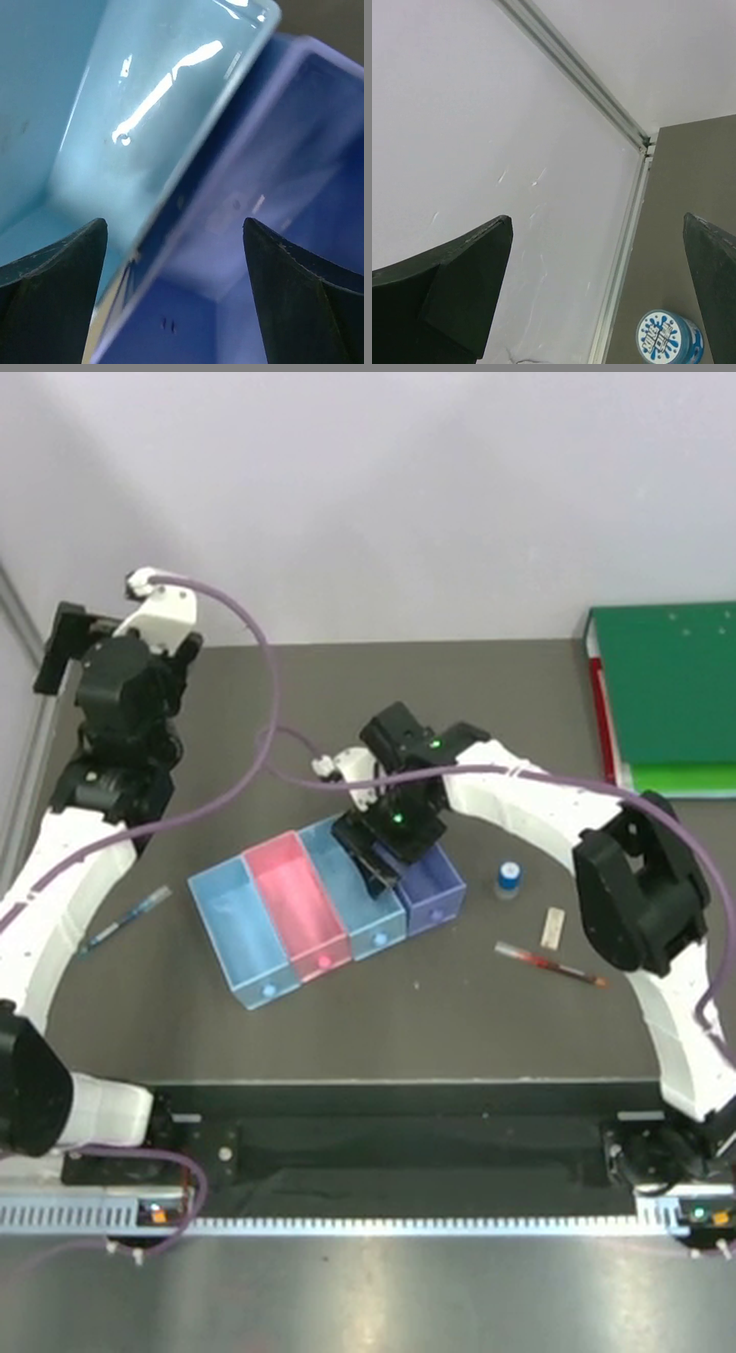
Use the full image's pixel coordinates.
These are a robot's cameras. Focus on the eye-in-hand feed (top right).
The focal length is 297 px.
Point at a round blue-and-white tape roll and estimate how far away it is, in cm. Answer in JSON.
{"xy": [670, 339], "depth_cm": 35.5}
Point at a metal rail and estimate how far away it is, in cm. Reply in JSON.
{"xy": [625, 227], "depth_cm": 60.6}
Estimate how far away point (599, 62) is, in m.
0.514
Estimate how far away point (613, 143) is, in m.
0.620
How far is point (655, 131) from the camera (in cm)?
65.0
